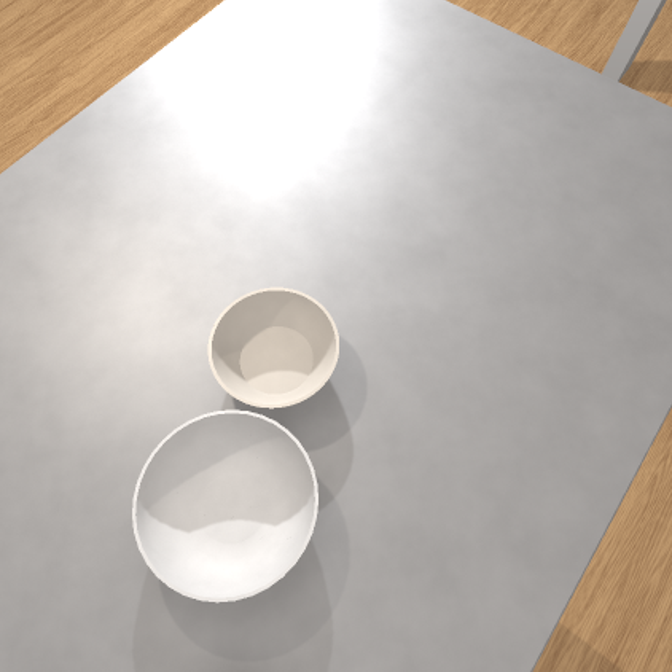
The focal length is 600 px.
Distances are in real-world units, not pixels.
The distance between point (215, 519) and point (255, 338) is 7 inches.
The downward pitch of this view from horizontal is 65°.
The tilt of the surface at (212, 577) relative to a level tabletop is 43°.
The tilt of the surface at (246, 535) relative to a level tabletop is 1°.
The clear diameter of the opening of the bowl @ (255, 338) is 5 inches.
